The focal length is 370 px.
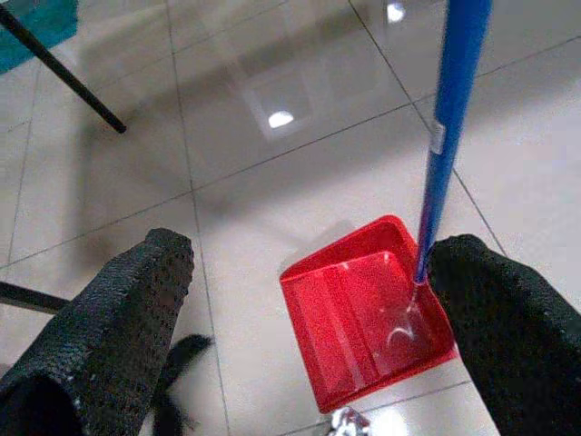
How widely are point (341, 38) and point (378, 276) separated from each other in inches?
25.08

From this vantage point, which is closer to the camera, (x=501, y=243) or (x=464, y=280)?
(x=464, y=280)

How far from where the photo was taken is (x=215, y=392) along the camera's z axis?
2.227 feet

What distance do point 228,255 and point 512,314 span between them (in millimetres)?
746

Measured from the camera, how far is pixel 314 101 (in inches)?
35.22

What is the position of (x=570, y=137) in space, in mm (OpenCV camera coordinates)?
(528, -146, 685)

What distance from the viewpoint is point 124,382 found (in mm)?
65

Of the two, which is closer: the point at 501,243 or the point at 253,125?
the point at 501,243

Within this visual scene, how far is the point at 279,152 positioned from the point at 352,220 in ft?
0.832

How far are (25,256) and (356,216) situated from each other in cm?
87.6

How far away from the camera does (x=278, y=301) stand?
2.348ft

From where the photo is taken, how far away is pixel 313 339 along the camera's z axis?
0.659 meters

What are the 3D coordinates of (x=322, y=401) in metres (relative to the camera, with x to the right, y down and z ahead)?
(0.055, 0.315, 0.615)

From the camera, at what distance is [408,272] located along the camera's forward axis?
2.125 feet

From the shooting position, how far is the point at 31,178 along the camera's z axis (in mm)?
1100

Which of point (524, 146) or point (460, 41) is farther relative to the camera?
point (524, 146)

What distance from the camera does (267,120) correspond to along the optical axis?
0.915 meters
